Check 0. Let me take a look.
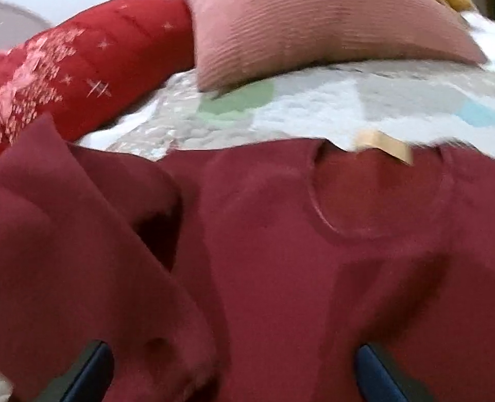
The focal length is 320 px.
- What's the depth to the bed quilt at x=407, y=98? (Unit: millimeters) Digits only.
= 249
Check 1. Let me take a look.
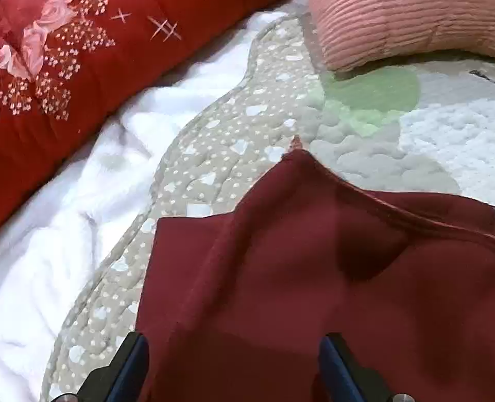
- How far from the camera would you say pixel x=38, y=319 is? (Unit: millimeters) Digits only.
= 182
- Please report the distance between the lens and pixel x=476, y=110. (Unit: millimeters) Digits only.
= 198
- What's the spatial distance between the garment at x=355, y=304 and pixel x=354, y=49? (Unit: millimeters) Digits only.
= 178
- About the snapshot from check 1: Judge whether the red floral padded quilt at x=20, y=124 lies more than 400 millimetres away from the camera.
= No
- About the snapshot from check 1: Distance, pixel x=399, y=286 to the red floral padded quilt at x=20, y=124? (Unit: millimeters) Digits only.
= 292
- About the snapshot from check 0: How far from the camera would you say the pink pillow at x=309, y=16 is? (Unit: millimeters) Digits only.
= 307
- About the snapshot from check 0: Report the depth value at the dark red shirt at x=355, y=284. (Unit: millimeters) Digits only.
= 121
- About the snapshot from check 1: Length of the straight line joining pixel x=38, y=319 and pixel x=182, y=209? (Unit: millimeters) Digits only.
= 136
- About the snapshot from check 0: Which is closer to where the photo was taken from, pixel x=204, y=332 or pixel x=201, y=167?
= pixel x=204, y=332
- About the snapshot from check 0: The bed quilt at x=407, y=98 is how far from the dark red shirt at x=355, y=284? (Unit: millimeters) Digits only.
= 206
